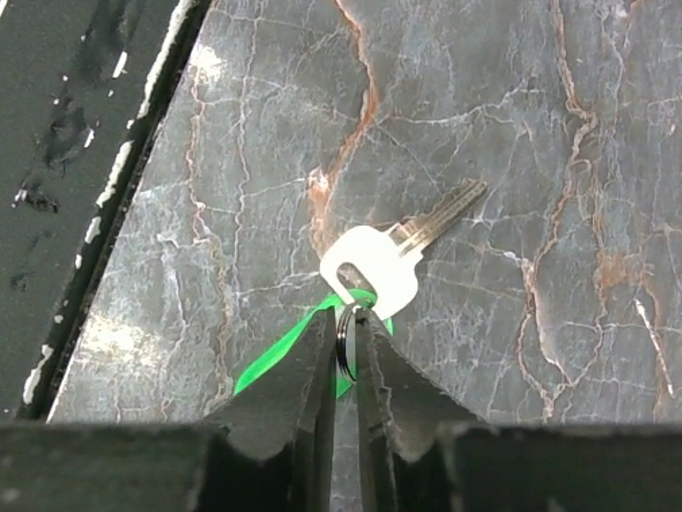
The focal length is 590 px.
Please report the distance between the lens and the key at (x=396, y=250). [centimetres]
16.1
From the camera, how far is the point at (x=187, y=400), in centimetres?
15.3
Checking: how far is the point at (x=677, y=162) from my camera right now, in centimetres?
17.8
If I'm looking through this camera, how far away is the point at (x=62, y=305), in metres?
0.146
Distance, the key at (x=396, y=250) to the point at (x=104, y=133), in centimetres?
8.1
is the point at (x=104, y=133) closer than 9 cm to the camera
No.
